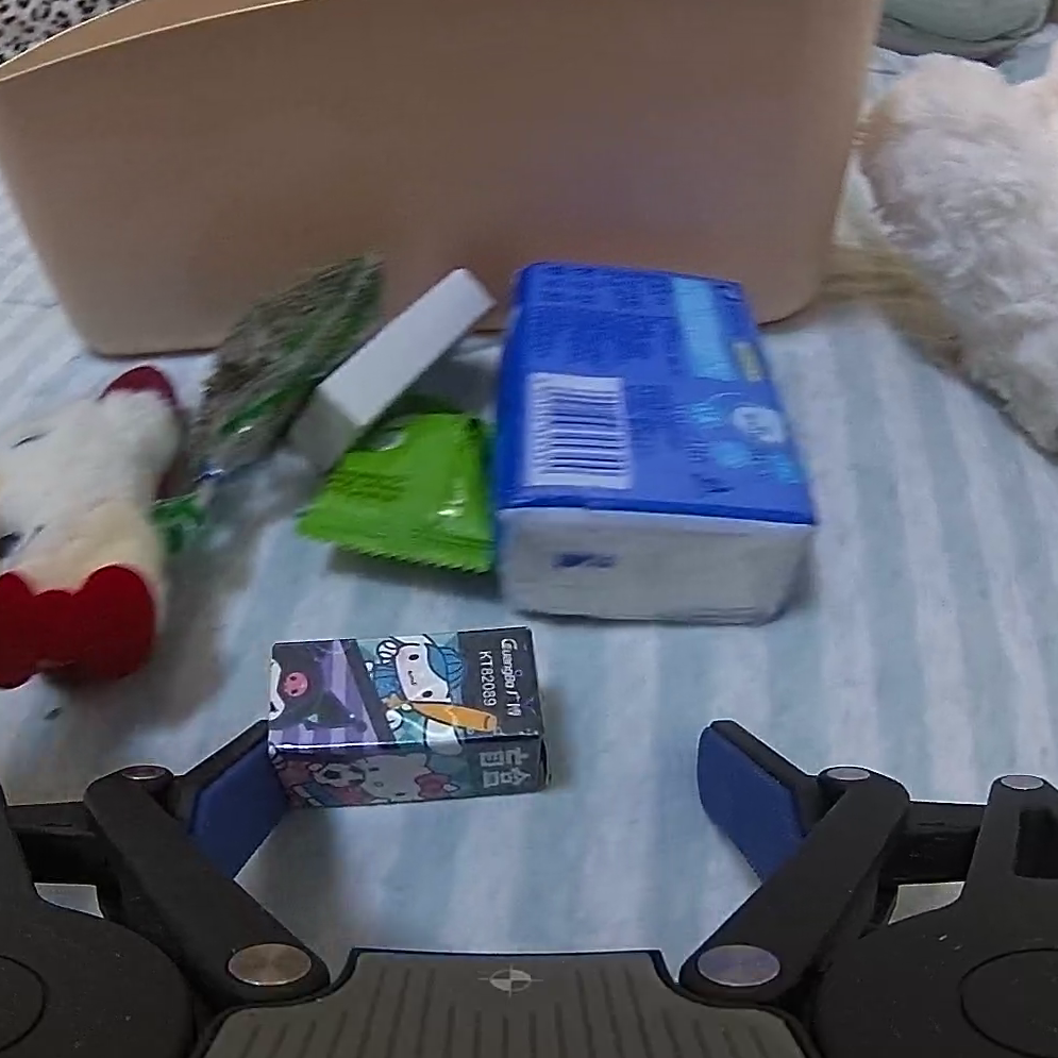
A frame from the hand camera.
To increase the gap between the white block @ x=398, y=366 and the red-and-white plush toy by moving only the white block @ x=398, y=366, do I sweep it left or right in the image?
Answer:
Right.
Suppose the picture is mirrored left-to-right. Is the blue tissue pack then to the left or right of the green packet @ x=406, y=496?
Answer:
Left.
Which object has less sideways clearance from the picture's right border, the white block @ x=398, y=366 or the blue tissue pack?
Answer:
The blue tissue pack.
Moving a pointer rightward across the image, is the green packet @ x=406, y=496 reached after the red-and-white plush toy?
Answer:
Yes.
